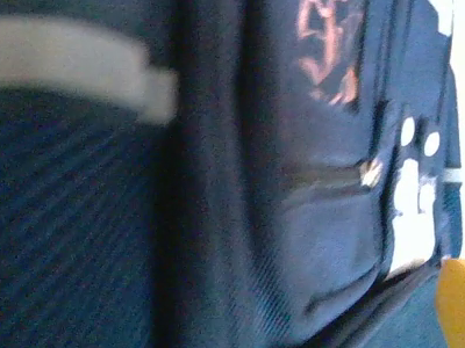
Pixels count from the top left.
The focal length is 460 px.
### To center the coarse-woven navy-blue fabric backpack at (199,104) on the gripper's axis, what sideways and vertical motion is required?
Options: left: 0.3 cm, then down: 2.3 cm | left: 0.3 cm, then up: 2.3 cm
left: 0.3 cm, then up: 2.3 cm

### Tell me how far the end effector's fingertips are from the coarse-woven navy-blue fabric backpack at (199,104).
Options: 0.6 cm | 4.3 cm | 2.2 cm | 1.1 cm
4.3 cm

